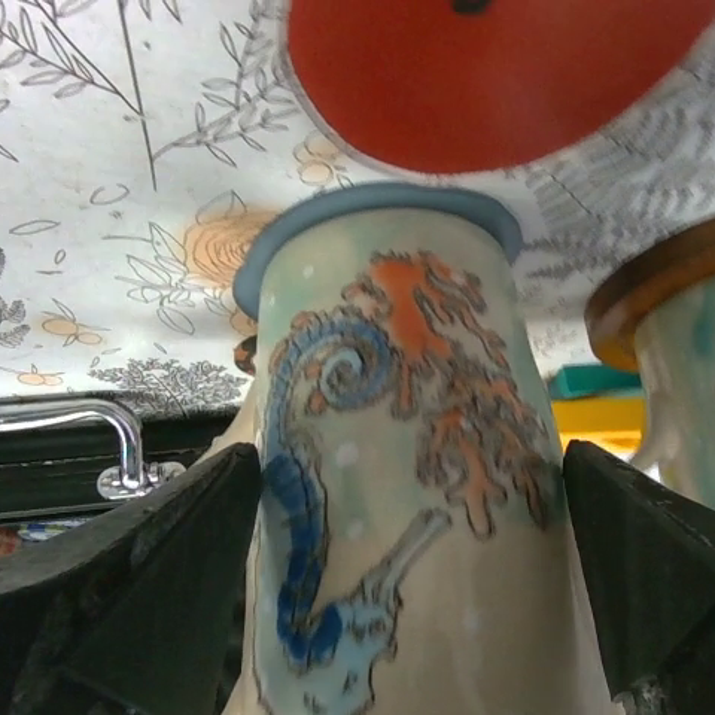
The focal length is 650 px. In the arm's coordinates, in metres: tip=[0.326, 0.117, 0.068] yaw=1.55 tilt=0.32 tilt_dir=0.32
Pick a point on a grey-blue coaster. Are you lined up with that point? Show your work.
Grey-blue coaster: at (388, 194)
Where the gripper would land: (384, 216)
Error right in the image ~ 0.001 m
Error up in the image ~ 0.010 m
Image right, in the arm's axes = (cos(yaw), sin(yaw)) = (cos(1.55), sin(1.55)) = (0.021, 1.000)
Image up, in the arm's axes = (-sin(yaw), cos(yaw)) = (-1.000, 0.021)
Move = error right * image right + error up * image up = 0.001 * (0.021, 1.000) + 0.010 * (-1.000, 0.021) = (-0.010, 0.001) m
New position = tip + move = (0.326, 0.117) + (-0.010, 0.001) = (0.316, 0.118) m
Distance to move = sqrt((-0.010)**2 + 0.001**2) = 0.010 m
Lined up (within 0.02 m)? 0.010 < 0.02, so yes
